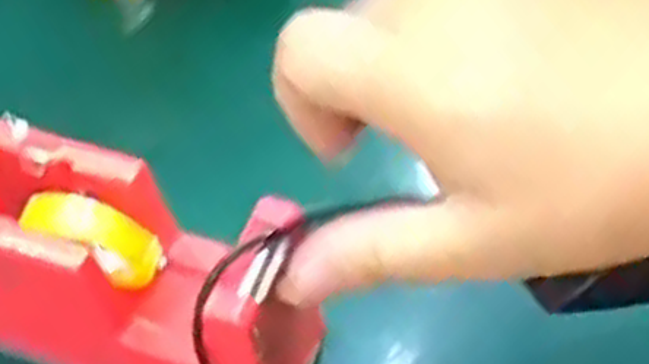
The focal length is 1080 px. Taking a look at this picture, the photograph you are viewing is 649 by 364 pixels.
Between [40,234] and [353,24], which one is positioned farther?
[40,234]

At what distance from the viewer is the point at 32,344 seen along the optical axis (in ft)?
1.276

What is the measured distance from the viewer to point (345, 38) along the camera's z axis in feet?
0.867

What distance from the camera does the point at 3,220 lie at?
350 mm

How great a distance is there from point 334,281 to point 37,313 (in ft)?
0.471

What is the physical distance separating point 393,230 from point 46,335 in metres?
0.170

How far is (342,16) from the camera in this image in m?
0.266

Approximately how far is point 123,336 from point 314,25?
14.7 cm

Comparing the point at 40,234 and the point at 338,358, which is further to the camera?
the point at 338,358

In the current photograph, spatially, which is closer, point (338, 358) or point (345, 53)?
point (345, 53)

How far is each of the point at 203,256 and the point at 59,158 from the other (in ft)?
0.198

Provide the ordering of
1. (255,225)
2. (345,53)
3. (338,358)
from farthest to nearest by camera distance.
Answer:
(338,358)
(255,225)
(345,53)

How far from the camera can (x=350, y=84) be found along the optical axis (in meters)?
0.262

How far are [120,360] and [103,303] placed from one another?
0.108 feet

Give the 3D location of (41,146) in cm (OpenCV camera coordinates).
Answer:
(-9.6, -1.2, 36.5)

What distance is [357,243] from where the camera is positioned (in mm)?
266

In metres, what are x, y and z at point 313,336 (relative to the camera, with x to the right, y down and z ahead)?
(-0.004, 0.055, 0.383)

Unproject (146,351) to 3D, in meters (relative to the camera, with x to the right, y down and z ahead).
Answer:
(-0.060, 0.057, 0.361)

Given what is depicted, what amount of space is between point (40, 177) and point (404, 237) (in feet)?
0.493

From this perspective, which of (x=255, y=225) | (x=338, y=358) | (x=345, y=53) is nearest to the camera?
(x=345, y=53)

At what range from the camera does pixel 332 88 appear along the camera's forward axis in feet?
0.865

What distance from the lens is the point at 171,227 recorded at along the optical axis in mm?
379

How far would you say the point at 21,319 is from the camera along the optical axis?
0.378m
